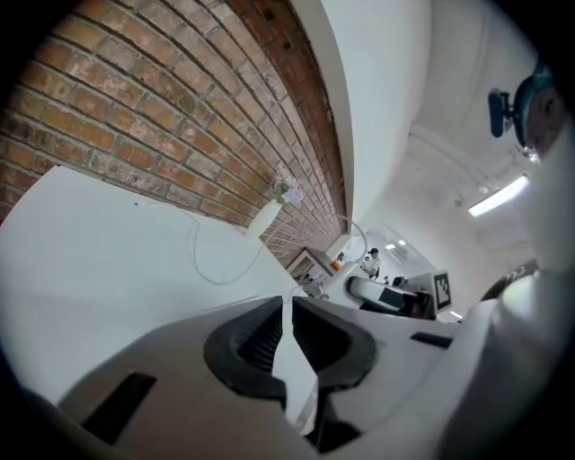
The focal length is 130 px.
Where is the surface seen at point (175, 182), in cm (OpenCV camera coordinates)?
(-33.9, -14.6, 33.2)

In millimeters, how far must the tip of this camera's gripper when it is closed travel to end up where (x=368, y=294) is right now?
107

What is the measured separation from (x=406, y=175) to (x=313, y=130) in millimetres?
3061

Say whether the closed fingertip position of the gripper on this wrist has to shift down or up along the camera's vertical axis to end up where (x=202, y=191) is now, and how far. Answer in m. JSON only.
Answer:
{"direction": "up", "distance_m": 0.188}

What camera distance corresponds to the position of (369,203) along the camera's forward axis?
2140 mm

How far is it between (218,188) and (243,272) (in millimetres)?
311

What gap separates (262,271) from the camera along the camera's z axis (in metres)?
0.469

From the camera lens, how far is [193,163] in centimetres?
33.8

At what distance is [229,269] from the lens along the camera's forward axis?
353 mm

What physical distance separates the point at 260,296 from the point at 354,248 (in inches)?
208.70

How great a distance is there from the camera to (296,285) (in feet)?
1.857

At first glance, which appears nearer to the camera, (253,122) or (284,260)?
(253,122)

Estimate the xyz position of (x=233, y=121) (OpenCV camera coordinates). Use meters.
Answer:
(-0.164, -0.331, 0.330)

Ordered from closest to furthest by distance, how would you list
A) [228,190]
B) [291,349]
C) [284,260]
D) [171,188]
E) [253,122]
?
[291,349]
[171,188]
[253,122]
[228,190]
[284,260]

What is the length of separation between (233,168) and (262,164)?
0.127m

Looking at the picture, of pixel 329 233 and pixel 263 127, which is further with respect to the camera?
pixel 329 233

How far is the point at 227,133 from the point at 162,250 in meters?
0.370

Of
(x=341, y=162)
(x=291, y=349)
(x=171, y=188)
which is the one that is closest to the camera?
(x=291, y=349)

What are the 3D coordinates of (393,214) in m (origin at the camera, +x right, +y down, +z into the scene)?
(2.391, -0.373, 2.588)

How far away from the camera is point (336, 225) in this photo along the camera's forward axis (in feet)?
6.705

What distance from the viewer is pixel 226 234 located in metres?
0.502

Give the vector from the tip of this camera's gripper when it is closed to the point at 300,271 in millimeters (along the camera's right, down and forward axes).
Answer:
(223, 673, 2230)

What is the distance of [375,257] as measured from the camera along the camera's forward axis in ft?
9.988

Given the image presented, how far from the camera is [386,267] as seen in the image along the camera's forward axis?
5134mm

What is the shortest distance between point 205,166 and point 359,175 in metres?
1.002

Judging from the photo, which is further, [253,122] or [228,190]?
[228,190]

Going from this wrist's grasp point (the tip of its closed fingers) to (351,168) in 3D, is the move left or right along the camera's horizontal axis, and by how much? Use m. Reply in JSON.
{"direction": "right", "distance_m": 0.408}
